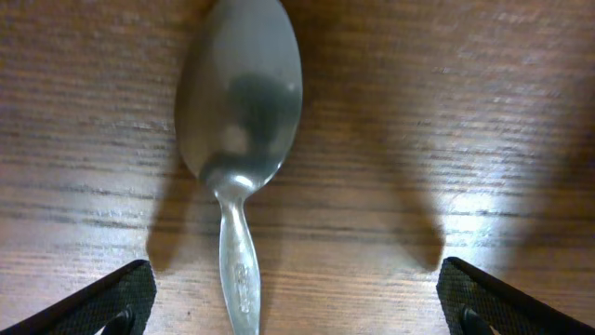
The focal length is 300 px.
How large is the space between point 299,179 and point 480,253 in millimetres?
65

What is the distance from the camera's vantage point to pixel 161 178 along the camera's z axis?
0.276ft

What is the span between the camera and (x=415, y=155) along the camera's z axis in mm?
82

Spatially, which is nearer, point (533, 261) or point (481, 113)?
point (481, 113)

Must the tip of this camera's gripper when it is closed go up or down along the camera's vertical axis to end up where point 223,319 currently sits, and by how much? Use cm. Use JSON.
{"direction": "down", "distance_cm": 2.2}

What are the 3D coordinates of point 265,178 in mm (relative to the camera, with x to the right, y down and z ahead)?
(-8, 2, 74)

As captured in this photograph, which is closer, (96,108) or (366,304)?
(96,108)

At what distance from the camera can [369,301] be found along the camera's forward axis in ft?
0.350

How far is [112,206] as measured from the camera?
0.088m

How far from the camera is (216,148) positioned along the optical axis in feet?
0.231

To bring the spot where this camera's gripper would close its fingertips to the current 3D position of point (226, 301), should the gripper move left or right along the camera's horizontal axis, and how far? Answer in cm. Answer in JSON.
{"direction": "left", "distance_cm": 2.3}

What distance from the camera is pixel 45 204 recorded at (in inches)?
3.46

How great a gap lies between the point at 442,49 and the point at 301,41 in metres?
0.033

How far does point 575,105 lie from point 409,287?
7.1 centimetres

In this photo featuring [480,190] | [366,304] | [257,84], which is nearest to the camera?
[257,84]

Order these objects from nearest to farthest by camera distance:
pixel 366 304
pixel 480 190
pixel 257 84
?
pixel 257 84 → pixel 480 190 → pixel 366 304

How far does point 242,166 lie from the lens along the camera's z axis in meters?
0.071

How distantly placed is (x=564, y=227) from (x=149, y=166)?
12.5cm

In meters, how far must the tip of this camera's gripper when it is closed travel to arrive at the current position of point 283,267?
0.006

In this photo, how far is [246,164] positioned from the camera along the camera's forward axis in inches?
2.81

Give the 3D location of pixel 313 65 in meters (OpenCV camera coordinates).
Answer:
(0.004, -0.024, 0.071)

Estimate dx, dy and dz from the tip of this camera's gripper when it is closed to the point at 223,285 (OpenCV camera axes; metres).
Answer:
(-0.023, 0.003, 0.000)

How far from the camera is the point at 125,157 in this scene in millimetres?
81

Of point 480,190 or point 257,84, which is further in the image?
point 480,190

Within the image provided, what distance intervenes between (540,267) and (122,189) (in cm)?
13.5

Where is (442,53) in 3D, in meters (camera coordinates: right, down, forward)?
(0.034, -0.027, 0.070)

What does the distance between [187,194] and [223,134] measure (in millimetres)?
27
